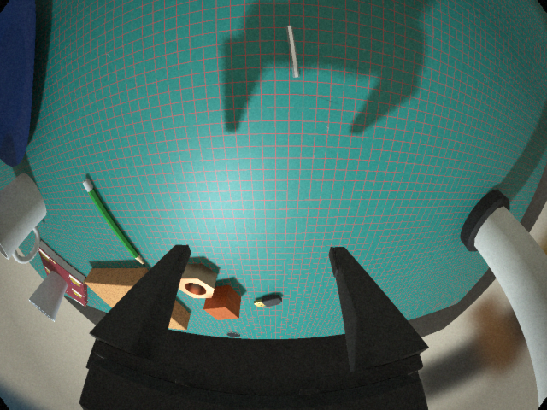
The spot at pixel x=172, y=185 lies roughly 10 centimeters from the fingertips.
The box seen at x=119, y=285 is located 22 centimeters from the end effector's fingertips.
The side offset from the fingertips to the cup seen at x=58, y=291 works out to 41 centimeters left.
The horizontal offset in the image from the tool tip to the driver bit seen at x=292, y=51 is 2 centimeters right.
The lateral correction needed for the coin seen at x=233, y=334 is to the left.
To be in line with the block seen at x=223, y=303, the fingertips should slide 5 centimeters left.
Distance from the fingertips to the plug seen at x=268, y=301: 16 centimeters.
